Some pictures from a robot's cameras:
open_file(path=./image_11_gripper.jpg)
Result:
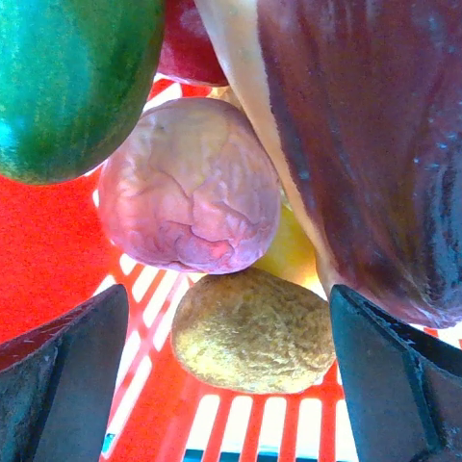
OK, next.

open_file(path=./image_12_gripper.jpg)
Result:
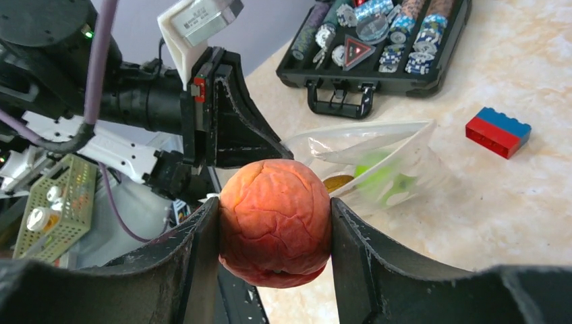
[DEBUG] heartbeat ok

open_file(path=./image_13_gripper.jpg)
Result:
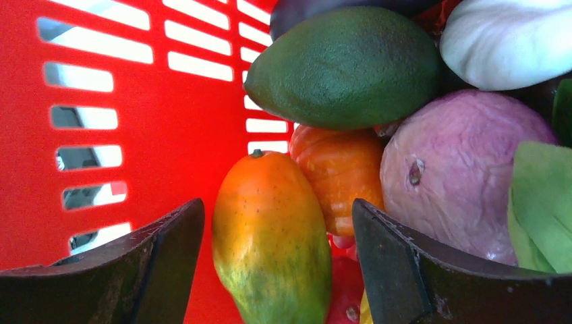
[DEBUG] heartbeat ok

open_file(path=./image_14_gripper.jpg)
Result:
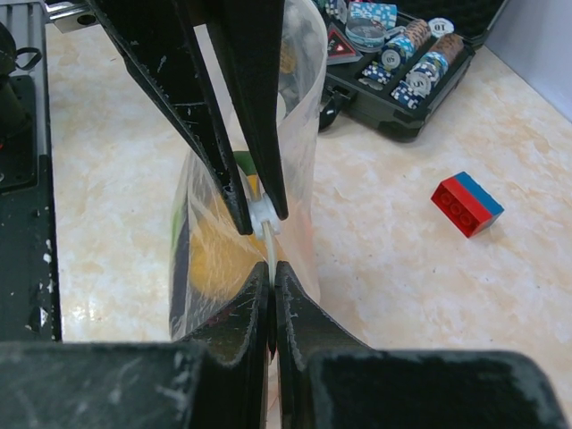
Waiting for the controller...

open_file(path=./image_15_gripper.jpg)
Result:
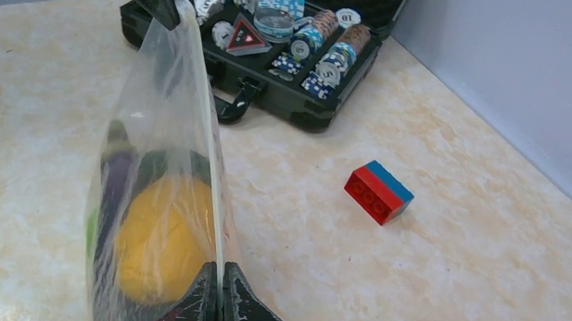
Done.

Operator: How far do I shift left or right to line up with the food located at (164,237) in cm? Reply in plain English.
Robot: Measured sideways from the fingers, the position of the food located at (164,237) is 3.4 centimetres to the left.
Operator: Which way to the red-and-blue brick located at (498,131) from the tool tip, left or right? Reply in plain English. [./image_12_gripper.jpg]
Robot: To line up with the red-and-blue brick located at (498,131), the gripper must shift right.
